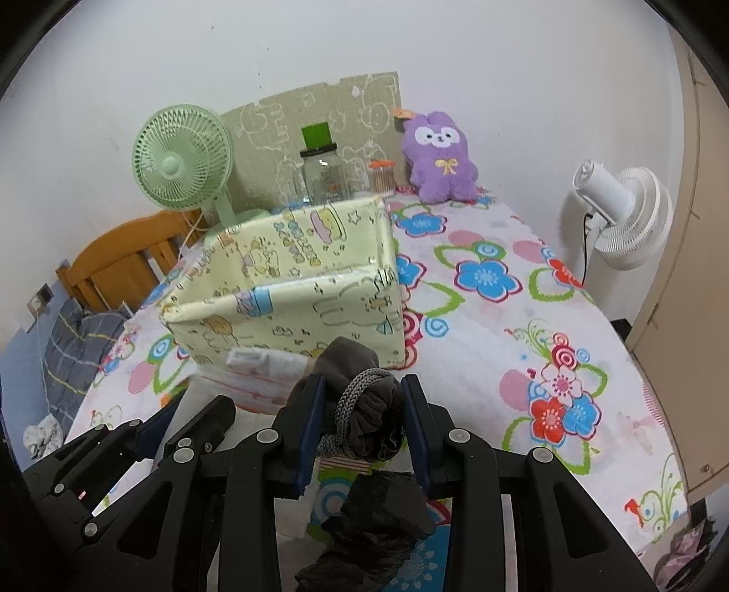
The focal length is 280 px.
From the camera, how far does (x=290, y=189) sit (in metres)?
0.628

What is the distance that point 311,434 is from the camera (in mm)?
85

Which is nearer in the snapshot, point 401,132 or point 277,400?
point 277,400

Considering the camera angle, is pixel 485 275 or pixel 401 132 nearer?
pixel 485 275

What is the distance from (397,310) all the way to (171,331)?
18.8 centimetres

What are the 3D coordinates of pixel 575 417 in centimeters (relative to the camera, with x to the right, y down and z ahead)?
(16.6, 8.2, 16.0)

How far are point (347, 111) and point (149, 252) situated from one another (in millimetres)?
735

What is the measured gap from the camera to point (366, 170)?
0.601 m

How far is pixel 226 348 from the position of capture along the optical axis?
21.6 cm

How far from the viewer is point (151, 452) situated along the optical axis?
3.78 inches

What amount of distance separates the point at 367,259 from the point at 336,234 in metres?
0.047

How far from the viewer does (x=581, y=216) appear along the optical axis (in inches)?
24.48

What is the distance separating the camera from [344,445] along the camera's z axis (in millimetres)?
105

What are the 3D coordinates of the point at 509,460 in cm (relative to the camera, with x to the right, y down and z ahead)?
(4.4, 4.5, 6.8)

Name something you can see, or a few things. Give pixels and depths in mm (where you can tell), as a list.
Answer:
- dark garment (365, 401): 106 mm
- tabletop (492, 355): 225 mm
- white fan (624, 214)
- purple plush (440, 157): 458 mm

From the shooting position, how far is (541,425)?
16.7 cm

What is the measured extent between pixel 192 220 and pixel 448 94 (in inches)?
27.86

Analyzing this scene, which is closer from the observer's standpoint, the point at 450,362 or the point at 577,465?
the point at 577,465
